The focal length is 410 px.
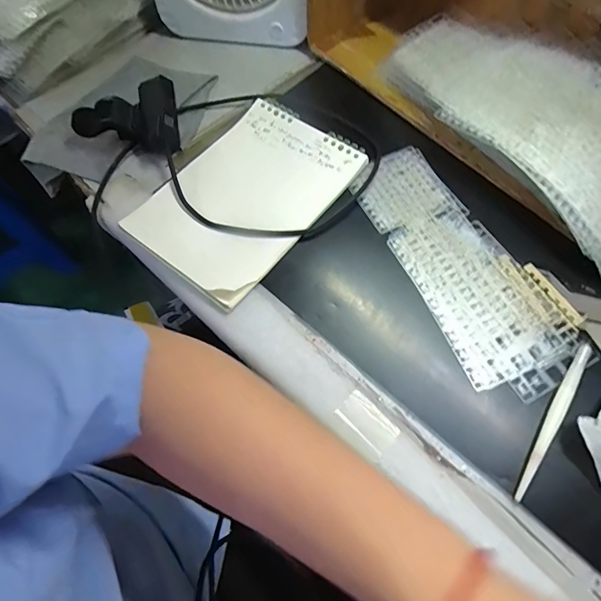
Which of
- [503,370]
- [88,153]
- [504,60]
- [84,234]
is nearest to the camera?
[503,370]

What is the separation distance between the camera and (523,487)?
27.8cm

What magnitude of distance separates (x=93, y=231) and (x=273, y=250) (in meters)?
0.958

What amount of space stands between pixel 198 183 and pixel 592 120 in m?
0.359

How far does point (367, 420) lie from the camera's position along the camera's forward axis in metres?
0.304

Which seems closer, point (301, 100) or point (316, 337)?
point (316, 337)

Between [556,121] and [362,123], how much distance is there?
204 millimetres

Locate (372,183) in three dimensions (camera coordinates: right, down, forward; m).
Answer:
(0.072, -0.117, 0.407)

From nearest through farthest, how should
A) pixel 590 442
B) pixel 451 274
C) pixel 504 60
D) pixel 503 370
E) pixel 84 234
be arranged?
pixel 590 442 < pixel 503 370 < pixel 451 274 < pixel 504 60 < pixel 84 234

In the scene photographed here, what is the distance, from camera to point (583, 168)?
0.339 meters

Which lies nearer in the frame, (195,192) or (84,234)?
(195,192)

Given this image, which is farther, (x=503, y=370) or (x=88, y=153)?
(x=88, y=153)

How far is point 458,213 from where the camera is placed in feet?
1.275

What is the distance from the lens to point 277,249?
1.198 feet

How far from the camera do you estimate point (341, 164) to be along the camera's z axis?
41.2 cm

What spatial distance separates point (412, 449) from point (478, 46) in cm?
40.0

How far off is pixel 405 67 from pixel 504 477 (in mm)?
401

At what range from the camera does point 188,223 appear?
14.43 inches

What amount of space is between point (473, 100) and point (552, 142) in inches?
3.33

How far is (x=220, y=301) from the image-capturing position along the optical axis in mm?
341

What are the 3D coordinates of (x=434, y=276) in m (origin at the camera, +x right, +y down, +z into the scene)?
(0.117, -0.021, 0.359)

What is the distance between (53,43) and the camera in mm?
448

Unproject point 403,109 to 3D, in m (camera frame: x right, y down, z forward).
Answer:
(0.112, -0.207, 0.441)
